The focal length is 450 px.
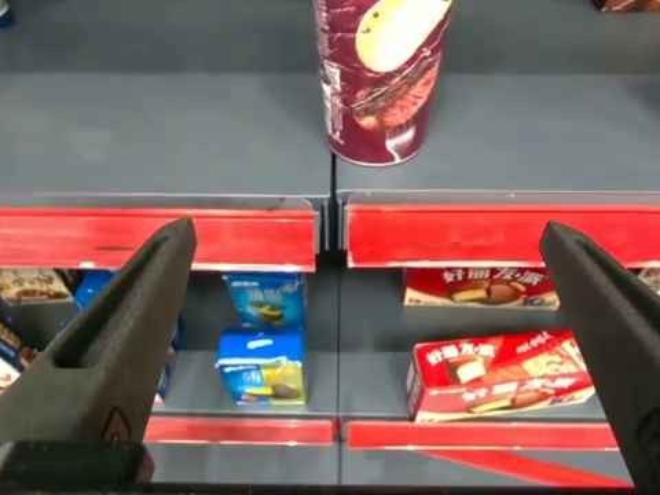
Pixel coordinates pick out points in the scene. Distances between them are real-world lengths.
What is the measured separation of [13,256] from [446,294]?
0.538m

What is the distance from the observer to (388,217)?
0.877 ft

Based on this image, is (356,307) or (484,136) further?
(356,307)

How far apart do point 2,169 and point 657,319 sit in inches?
14.18

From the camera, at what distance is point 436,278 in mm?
638

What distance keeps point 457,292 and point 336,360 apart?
0.204 m

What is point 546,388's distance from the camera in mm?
530

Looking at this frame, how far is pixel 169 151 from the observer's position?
0.306 metres

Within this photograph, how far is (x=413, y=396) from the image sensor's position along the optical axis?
0.562m

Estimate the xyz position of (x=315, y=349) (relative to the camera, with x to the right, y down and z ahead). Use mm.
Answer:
(-20, 150, 656)

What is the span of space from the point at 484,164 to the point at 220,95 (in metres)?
0.204

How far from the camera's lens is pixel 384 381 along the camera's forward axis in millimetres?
622

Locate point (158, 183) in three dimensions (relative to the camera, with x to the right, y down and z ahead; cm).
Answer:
(-10.9, -4.1, 28.7)

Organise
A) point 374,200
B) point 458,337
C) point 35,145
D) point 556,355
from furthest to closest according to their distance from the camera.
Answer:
1. point 458,337
2. point 556,355
3. point 35,145
4. point 374,200

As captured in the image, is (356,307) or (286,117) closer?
(286,117)

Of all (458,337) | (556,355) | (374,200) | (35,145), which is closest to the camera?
(374,200)

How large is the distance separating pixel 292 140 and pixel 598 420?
546mm

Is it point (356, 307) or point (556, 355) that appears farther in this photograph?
point (356, 307)

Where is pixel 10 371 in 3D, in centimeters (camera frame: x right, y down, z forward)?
(-40.0, 15.6, 56.6)

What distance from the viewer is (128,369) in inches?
3.29

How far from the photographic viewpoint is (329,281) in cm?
72.6

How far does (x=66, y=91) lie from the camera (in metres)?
0.357

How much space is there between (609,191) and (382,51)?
160mm
